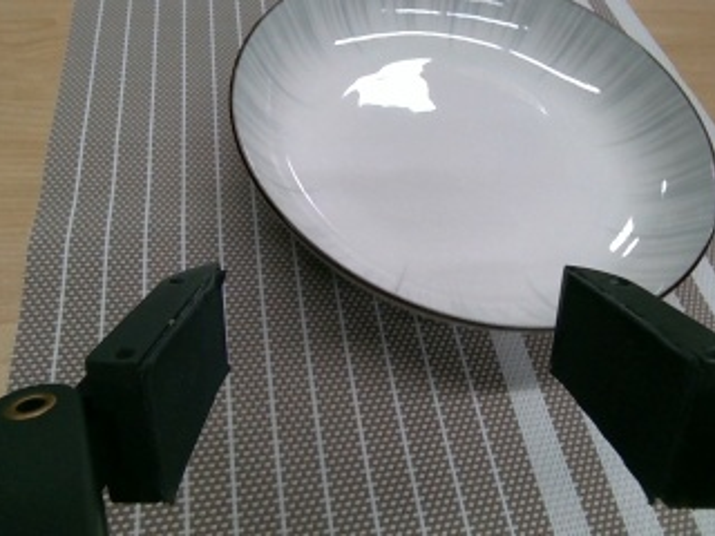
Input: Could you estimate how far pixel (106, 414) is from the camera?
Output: 64 mm
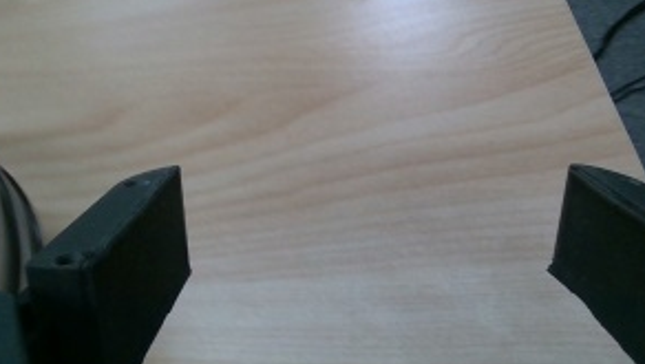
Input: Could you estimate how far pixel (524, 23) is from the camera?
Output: 209 mm
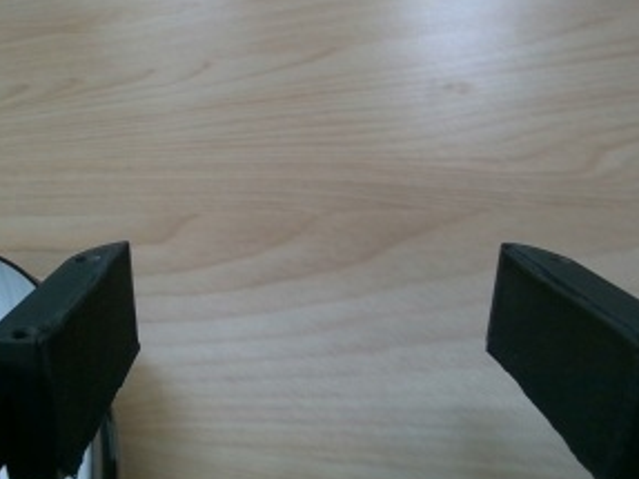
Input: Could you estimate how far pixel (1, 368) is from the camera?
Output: 61 mm
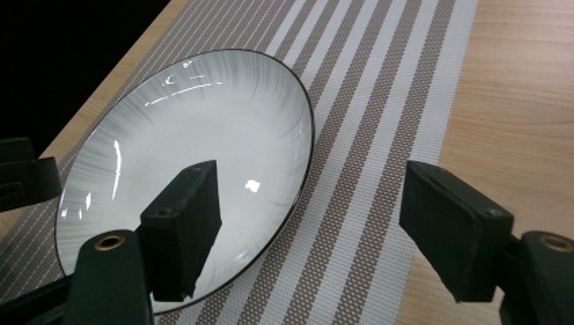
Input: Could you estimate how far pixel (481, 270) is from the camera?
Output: 68 mm
